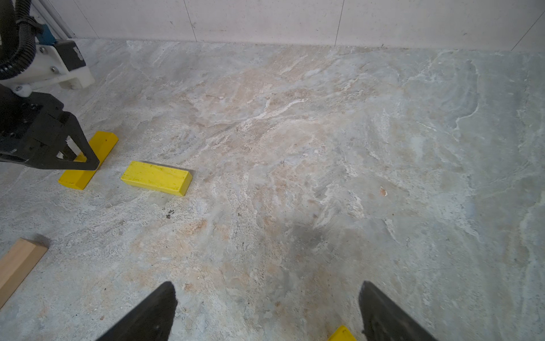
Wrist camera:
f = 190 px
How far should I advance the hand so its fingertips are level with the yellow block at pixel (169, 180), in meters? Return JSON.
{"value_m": 0.16}
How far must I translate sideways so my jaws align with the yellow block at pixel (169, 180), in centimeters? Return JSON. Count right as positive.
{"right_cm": -12}
